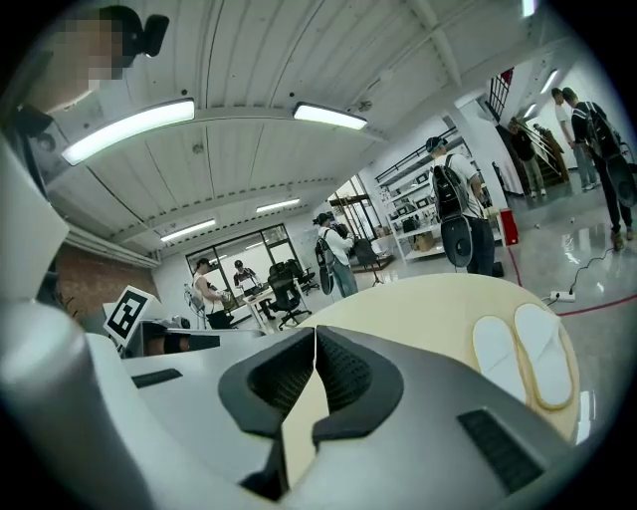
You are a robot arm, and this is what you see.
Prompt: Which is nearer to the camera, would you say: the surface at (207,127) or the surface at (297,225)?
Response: surface at (207,127)

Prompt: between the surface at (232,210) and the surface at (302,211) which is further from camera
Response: surface at (302,211)

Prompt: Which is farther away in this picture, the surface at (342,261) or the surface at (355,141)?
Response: surface at (355,141)

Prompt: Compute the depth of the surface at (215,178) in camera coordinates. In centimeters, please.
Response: 216

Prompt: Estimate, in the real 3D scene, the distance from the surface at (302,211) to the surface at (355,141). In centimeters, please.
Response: 305

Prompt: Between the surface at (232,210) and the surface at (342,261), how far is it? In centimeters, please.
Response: 308

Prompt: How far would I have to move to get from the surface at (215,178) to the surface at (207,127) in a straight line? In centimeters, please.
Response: 106

